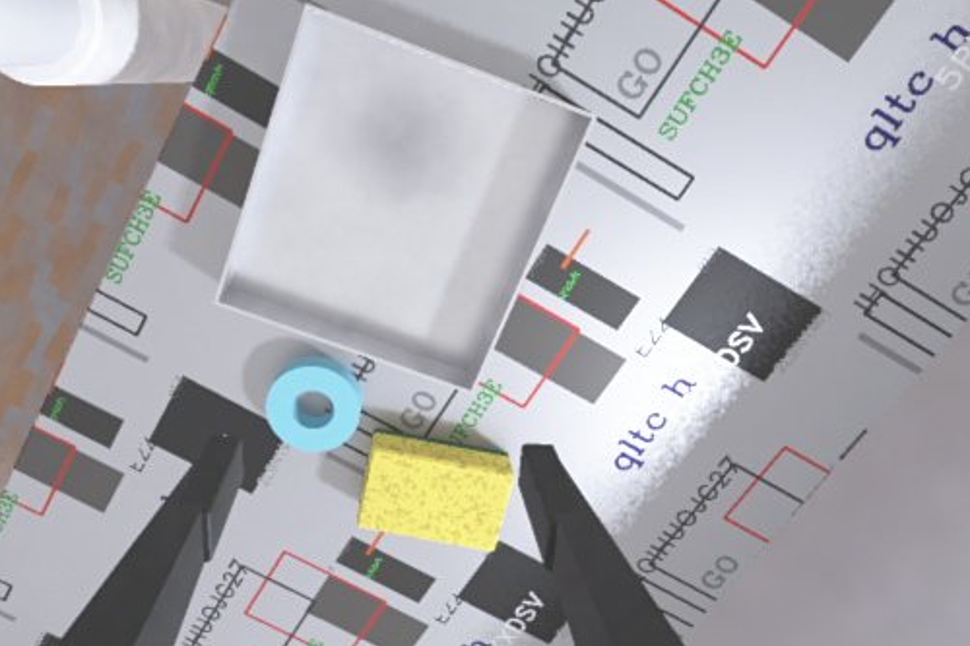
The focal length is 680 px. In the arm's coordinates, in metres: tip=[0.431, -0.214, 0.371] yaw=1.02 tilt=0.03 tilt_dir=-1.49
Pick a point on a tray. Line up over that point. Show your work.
Tray: pixel (398, 200)
Spot straight below the gripper: (400, 215)
Offset right in the image ~ 0.000 m
Offset up in the image ~ 0.010 m
Image right, in the arm's axes = (cos(yaw), sin(yaw)) = (cos(1.02), sin(1.02)) = (0.523, 0.852)
Image up, in the arm's axes = (-sin(yaw), cos(yaw)) = (-0.852, 0.523)
Move = offset right * image right + offset up * image up = 0.000 * (0.523, 0.852) + 0.010 * (-0.852, 0.523) = (-0.009, 0.005) m
Goal = tip + move = (0.431, -0.214) + (-0.009, 0.005) = (0.422, -0.209) m
Distance to move = sqrt((-0.009)**2 + 0.005**2) = 0.010 m
Lined up before moving (within 0.02 m)? 0.010 < 0.02, so yes
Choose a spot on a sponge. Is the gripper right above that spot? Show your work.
Sponge: pixel (435, 489)
Spot straight below the gripper: (400, 215)
Offset right in the image ~ 0.034 m
Offset up in the image ~ -0.201 m
Image right, in the arm's axes = (cos(yaw), sin(yaw)) = (cos(1.02), sin(1.02)) = (0.523, 0.852)
Image up, in the arm's axes = (-sin(yaw), cos(yaw)) = (-0.852, 0.523)
Move = offset right * image right + offset up * image up = 0.034 * (0.523, 0.852) + (-0.201) * (-0.852, 0.523) = (0.189, -0.076) m
Goal = tip + move = (0.431, -0.214) + (0.189, -0.076) = (0.620, -0.290) m
Distance to move = sqrt(0.189**2 + (-0.076)**2) = 0.204 m
Lined up (within 0.02 m)? 0.204 >= 0.02, so no
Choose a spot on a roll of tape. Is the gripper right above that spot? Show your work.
Roll of tape: pixel (307, 425)
Spot straight below the gripper: (400, 215)
Offset right in the image ~ -0.064 m
Offset up in the image ~ -0.161 m
Image right, in the arm's axes = (cos(yaw), sin(yaw)) = (cos(1.02), sin(1.02)) = (0.523, 0.852)
Image up, in the arm's axes = (-sin(yaw), cos(yaw)) = (-0.852, 0.523)
Move = offset right * image right + offset up * image up = -0.064 * (0.523, 0.852) + (-0.161) * (-0.852, 0.523) = (0.104, -0.139) m
Goal = tip + move = (0.431, -0.214) + (0.104, -0.139) = (0.535, -0.353) m
Distance to move = sqrt(0.104**2 + (-0.139)**2) = 0.174 m
Lined up (within 0.02 m)? 0.174 >= 0.02, so no
